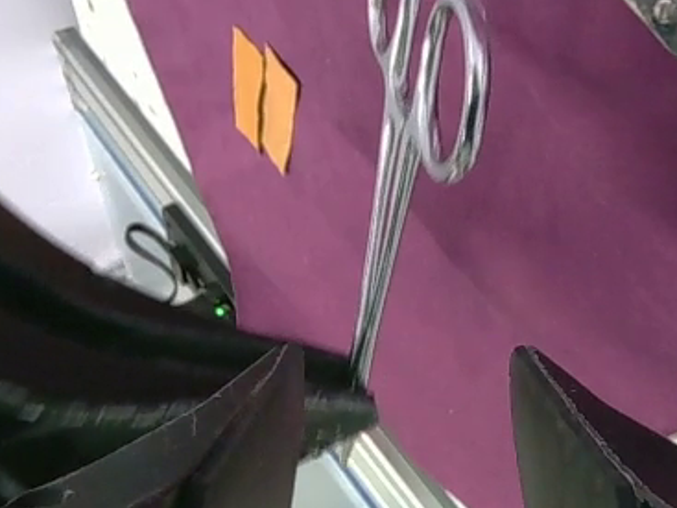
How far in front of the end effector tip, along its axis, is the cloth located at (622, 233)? 0.038 m.
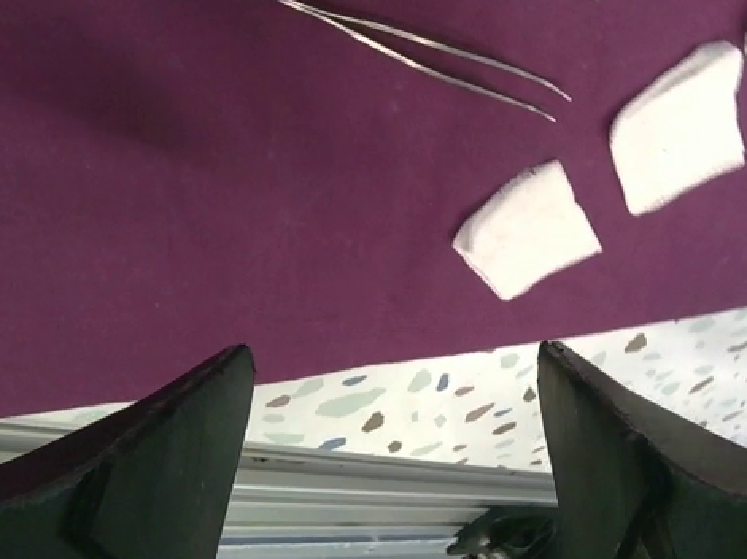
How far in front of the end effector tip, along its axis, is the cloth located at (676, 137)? 0.101 m.
